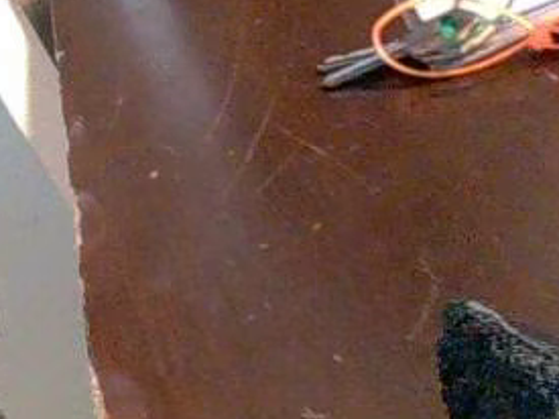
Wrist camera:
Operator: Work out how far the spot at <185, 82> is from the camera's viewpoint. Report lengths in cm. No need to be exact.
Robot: approximately 32 cm
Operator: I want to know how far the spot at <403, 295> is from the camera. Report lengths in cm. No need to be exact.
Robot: approximately 20 cm
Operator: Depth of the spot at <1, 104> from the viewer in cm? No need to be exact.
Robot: approximately 70 cm
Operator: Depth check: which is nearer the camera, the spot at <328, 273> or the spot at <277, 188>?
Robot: the spot at <328, 273>
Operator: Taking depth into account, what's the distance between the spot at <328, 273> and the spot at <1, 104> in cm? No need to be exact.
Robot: approximately 56 cm
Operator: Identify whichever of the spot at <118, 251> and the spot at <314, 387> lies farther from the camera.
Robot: the spot at <118, 251>
